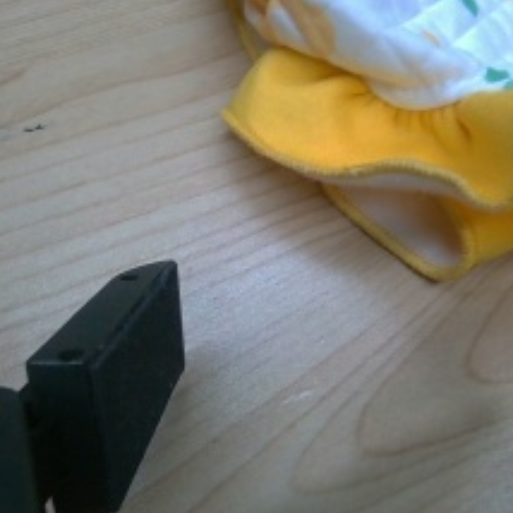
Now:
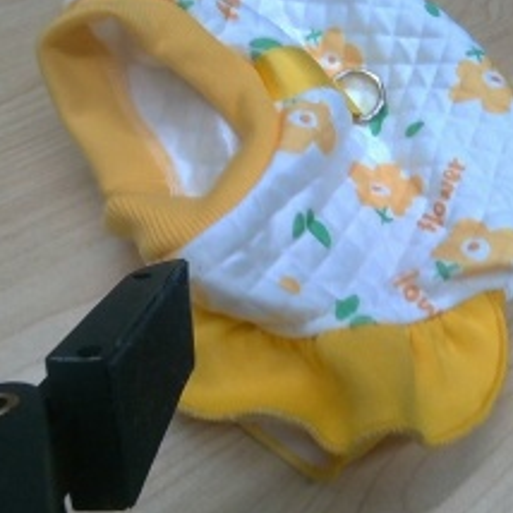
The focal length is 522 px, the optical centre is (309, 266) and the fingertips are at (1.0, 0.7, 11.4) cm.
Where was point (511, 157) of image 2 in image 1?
out of view
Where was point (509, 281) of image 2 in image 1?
out of view
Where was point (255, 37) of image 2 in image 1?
out of view
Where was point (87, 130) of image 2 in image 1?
out of view
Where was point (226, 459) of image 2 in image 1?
[328, 247]
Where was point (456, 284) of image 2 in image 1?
out of view
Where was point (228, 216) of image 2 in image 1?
out of view
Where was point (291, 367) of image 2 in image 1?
[418, 142]
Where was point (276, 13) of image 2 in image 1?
out of view
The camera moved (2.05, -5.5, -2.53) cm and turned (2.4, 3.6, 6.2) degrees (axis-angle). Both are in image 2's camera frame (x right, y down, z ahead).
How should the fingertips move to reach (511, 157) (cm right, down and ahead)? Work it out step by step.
Same point in image 1: out of view, so can't triangulate
Depth by eye ≈ 18.0 cm
Right of the camera = (x - centre x) × depth / focal length = (511 - 309) × 18.0 / 522 = 7.0 cm
Down from the camera = (y - centre y) × depth / focal length = (157 - 266) × 18.0 / 522 = -3.8 cm
Offset = (right, down, depth) - fingertips = (7.0, -3.8, 18.0) - (1.0, 0.7, 11.4) = (6.0, -4.5, 6.6) cm
Would the fingertips close on that exact spot? no
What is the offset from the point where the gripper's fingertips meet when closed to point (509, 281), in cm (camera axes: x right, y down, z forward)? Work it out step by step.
Same point in image 1: out of view, so can't triangulate
Depth by eye ≈ 17.4 cm
Right of the camera = (x - centre x) × depth / focal length = (509 - 309) × 17.4 / 522 = 6.7 cm
Down from the camera = (y - centre y) × depth / focal length = (281 - 266) × 17.4 / 522 = 0.5 cm
Offset = (right, down, depth) - fingertips = (6.7, 0.5, 17.4) - (1.0, 0.7, 11.4) = (5.7, -0.2, 6.0) cm
Would the fingertips close on that exact spot? no
